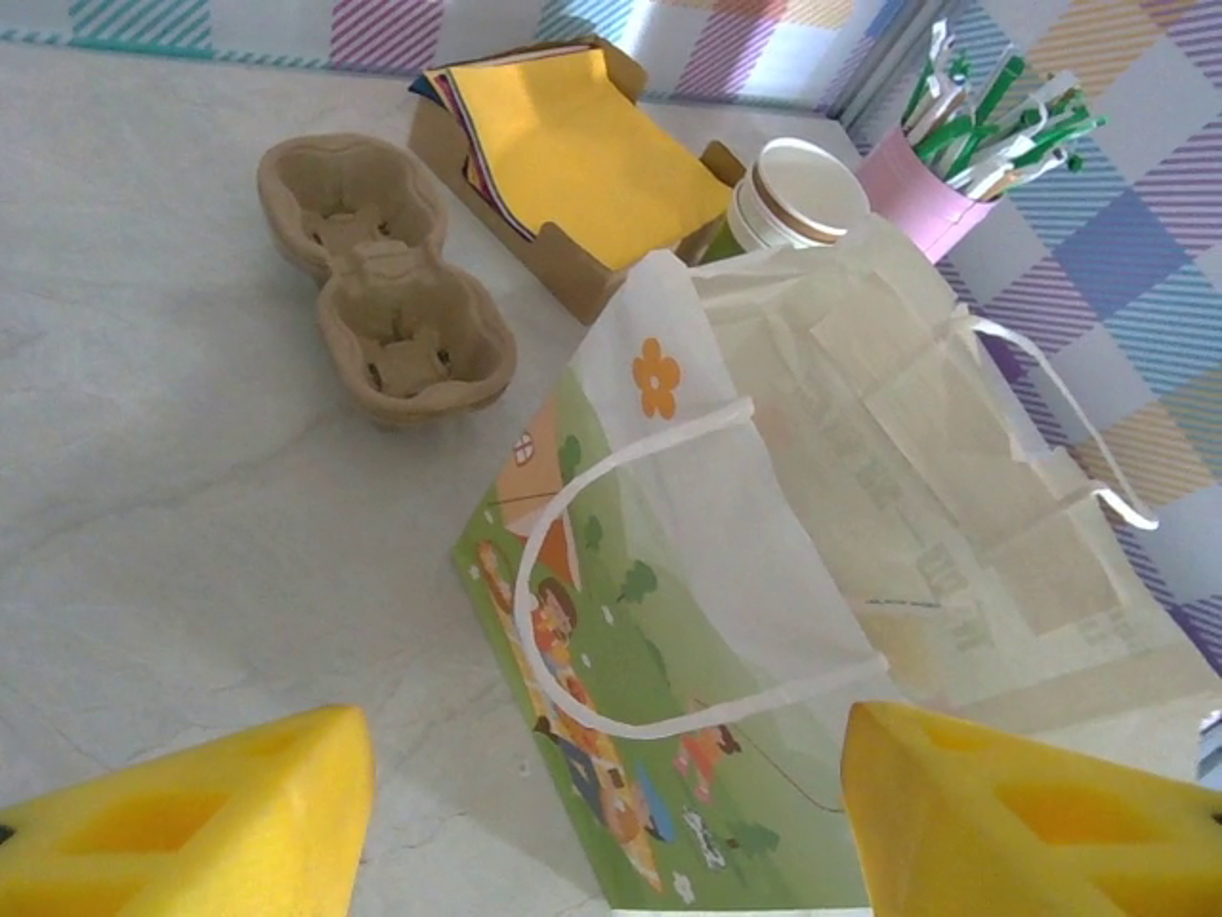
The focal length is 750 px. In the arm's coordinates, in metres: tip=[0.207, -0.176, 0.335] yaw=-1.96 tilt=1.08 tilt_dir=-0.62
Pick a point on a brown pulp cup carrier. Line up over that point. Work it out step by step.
Brown pulp cup carrier: pixel (417, 339)
Spot straight below the gripper: (331, 892)
Gap right in the picture ≈ -0.006 m (as if seen from straight overhead; perspective puts the point's pixel right of the landing spot)
Gap up in the picture ≈ 0.309 m
Picture right, in the arm's axes = (cos(yaw), sin(yaw)) = (cos(-1.96), sin(-1.96)) = (-0.379, -0.925)
Picture up, in the arm's axes = (-sin(yaw), cos(yaw)) = (0.925, -0.379)
Move = gap right · picture right + gap up · picture up = -0.006 · (-0.379, -0.925) + 0.309 · (0.925, -0.379) = (0.288, -0.112) m
Goal = tip + move = (0.207, -0.176) + (0.288, -0.112) = (0.495, -0.288) m
Distance to move = √(0.288² + (-0.112)²) = 0.309 m
Lined up before the move (within 0.02 m)? 0.309 ≥ 0.02, so no
